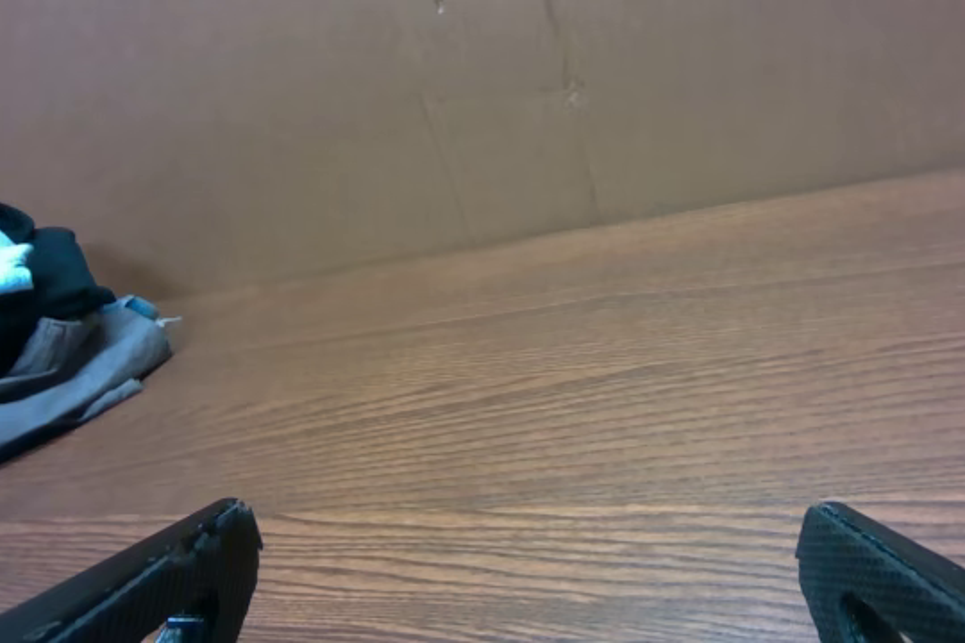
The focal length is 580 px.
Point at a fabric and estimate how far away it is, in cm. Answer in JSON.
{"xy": [86, 359], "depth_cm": 57.4}
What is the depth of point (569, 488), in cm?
32.7
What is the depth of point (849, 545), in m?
0.081
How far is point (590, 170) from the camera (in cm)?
60.1
